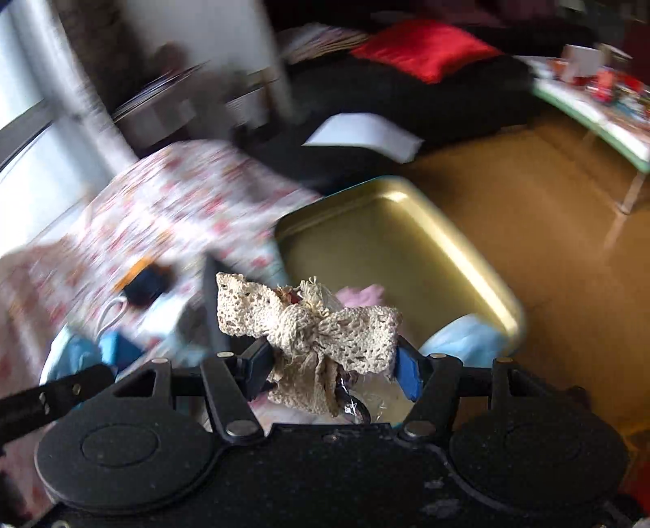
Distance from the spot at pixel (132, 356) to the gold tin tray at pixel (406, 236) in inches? It's about 14.4 inches.
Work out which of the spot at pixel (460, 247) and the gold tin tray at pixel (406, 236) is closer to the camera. That's the spot at pixel (460, 247).
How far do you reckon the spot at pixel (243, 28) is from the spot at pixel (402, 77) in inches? Straight line: 23.4 inches.
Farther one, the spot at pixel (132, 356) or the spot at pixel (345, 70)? The spot at pixel (345, 70), I'd say.
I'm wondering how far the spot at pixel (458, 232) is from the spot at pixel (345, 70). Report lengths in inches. 33.4 inches
